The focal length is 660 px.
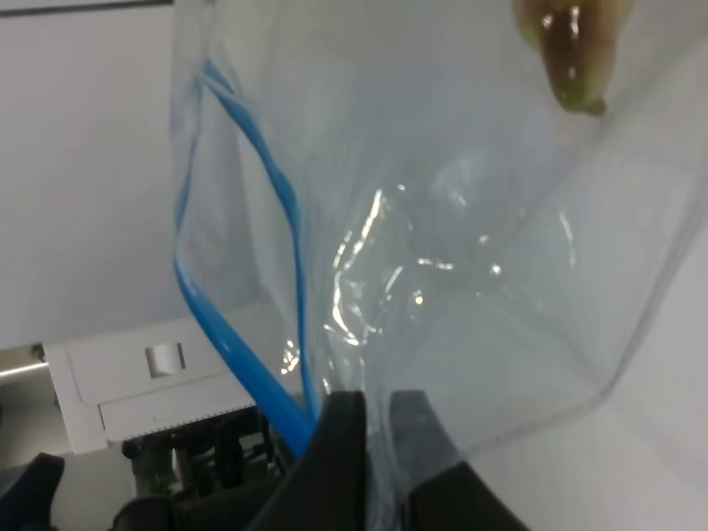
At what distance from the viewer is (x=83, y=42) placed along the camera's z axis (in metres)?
0.64

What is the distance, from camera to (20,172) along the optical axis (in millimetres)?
711

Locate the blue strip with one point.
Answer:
(239, 343)

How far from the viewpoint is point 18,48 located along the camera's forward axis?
0.63 metres

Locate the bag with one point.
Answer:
[464,254]

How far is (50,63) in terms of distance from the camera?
64.6 cm

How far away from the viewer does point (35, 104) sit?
66.7 centimetres

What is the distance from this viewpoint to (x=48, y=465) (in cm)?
9.5

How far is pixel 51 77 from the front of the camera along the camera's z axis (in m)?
0.65

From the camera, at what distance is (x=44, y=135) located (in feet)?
2.27
